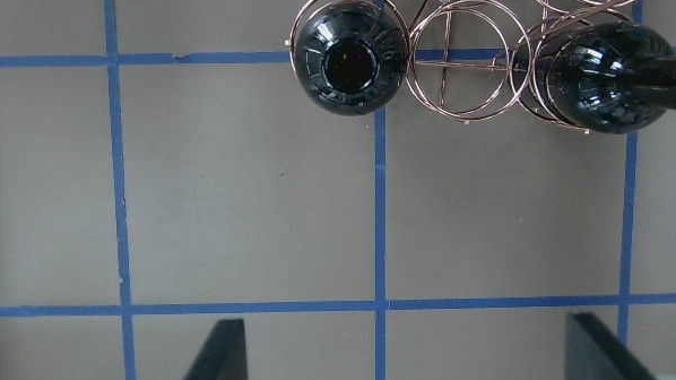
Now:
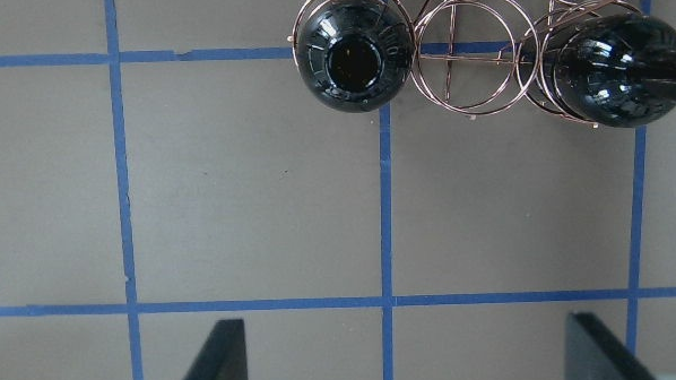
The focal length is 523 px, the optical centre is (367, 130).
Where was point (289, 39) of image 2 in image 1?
[287, 43]
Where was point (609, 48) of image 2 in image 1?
[600, 55]
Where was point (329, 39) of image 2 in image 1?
[326, 42]
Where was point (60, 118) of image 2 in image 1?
[58, 119]
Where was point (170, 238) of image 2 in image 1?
[165, 239]
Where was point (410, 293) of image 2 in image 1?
[404, 297]
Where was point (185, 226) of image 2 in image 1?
[181, 228]
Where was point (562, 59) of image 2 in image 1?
[554, 66]
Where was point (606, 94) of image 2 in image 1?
[597, 100]
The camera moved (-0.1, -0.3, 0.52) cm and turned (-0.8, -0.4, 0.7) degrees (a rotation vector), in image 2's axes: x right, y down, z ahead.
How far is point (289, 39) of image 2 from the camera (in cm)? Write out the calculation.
Same point in image 1: (287, 43)
Lens distortion: small
Corrected for the turn = (287, 43) rotated by (0.8, 0.4, -0.7) degrees = (289, 37)
Shift in y = 37 - 39 = -2 px, too small to triangulate
Depth by eye: about 46.4 cm
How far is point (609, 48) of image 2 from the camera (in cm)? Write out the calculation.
Same point in image 1: (600, 55)
Lens distortion: small
Corrected for the turn = (600, 55) rotated by (0.8, 0.4, -0.7) degrees = (604, 44)
Shift in x = 604 - 609 = -5 px, too small to triangulate
Depth by eye: about 31.4 cm
